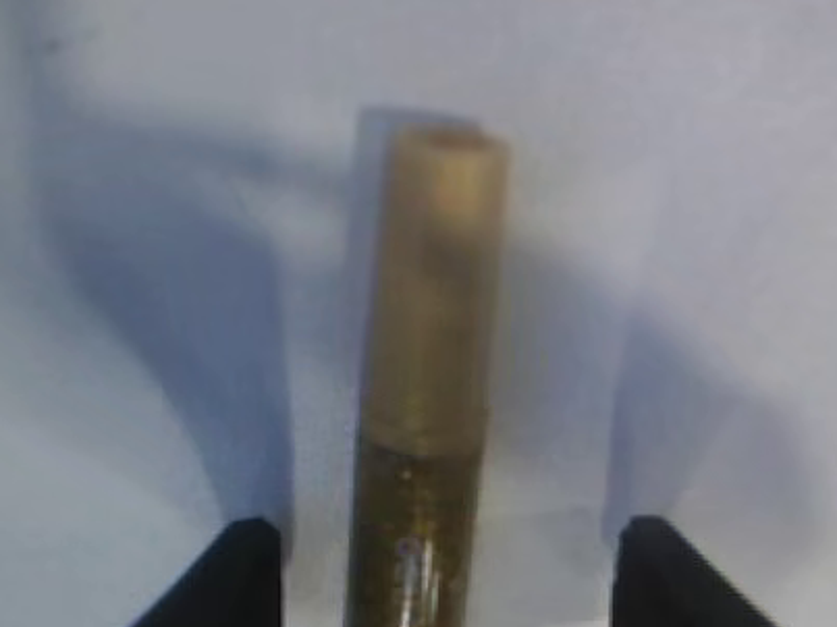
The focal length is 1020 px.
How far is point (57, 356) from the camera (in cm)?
11.0
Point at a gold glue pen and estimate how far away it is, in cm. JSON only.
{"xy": [443, 194], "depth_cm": 9.8}
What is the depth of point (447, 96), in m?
0.101
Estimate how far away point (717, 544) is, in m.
0.124
